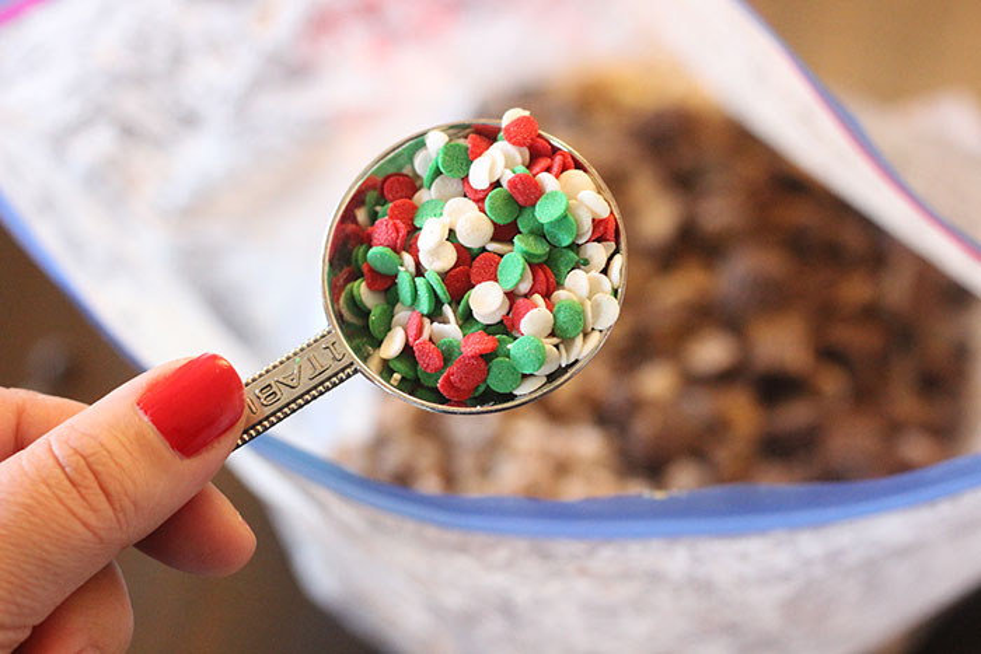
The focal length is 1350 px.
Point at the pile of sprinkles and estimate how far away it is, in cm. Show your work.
Location: (479, 265)
Edges: (367, 363), (586, 172)
Span in the image = √((586 - 367)² + (363 - 172)²) = 291 px
Physical span ≈ 4.4 cm
Depth = focal length · physical span / span in the image = 1350 · 4.4 / 291 = 20.4 cm
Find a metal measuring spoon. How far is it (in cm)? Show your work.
Location: (334, 341)
Edges: (238, 439), (586, 161)
Span in the image = √((586 - 238)² + (439 - 161)²) = 445 px
Physical span ≈ 6.5 cm
Depth = focal length · physical span / span in the image = 1350 · 6.5 / 445 = 19.7 cm
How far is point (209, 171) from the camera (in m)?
0.305
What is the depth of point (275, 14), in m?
0.301
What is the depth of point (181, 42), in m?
0.291
